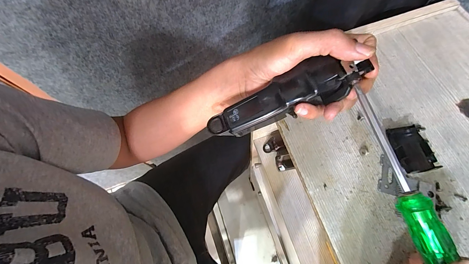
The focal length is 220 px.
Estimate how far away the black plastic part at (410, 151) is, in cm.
24.4
